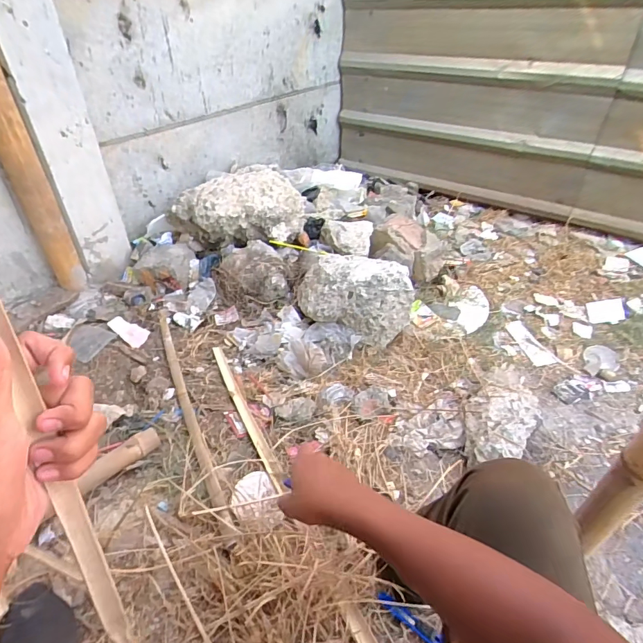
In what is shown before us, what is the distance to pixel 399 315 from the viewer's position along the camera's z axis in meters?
1.218

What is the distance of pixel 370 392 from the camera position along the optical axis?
1109 millimetres

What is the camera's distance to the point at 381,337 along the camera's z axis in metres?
1.252

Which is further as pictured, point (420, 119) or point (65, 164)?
point (420, 119)

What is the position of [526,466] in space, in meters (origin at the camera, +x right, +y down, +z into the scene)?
(0.210, 0.149, 0.431)

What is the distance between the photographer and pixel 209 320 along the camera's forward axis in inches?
52.48

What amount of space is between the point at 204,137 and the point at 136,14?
43.4 centimetres

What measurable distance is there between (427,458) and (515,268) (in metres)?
0.881

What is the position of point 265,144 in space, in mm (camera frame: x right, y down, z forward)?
(-246, -773, 1830)

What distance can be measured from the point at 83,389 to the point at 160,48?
57.43 inches

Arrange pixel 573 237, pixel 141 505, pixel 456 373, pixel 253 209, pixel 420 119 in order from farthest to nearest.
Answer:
1. pixel 420 119
2. pixel 573 237
3. pixel 253 209
4. pixel 456 373
5. pixel 141 505

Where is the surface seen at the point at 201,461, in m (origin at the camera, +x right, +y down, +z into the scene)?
(-0.264, 0.309, 0.928)

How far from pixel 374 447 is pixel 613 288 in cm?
105.7

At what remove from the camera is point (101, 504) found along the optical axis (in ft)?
2.866

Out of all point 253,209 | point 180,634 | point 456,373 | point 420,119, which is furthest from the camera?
point 420,119

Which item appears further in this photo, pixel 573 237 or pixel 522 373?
pixel 573 237

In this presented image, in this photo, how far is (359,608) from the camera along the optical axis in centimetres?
73.6

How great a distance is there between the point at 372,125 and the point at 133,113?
3.593ft

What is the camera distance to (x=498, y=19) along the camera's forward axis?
59.73 inches

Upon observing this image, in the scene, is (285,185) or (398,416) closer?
(398,416)

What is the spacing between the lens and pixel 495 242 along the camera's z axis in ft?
5.543

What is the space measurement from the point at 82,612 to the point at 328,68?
209.1 cm

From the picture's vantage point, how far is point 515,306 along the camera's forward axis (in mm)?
1401
